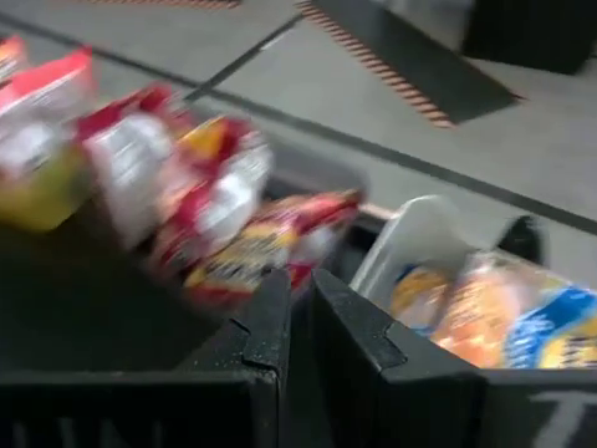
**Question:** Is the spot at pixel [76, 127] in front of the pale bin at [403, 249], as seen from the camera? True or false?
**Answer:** True.

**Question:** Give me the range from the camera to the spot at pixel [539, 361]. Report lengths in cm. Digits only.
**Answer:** 23

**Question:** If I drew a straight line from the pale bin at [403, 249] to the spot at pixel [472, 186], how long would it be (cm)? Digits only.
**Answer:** 145

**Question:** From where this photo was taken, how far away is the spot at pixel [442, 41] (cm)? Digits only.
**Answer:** 233

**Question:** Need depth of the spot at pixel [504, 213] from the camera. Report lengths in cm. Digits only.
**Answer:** 153

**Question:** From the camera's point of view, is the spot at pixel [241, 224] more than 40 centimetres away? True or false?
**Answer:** False.

